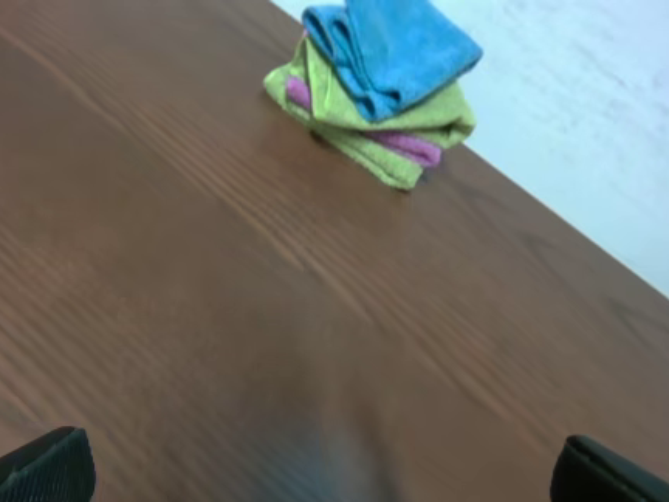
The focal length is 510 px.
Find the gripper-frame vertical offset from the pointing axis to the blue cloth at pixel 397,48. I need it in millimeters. 60 mm up.
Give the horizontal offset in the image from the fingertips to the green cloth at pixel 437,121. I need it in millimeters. 102 mm to the right.
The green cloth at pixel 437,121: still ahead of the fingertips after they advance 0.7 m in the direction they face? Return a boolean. False
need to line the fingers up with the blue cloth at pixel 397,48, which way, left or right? Right.
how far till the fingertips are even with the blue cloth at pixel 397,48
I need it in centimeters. Approx. 41.4 cm.
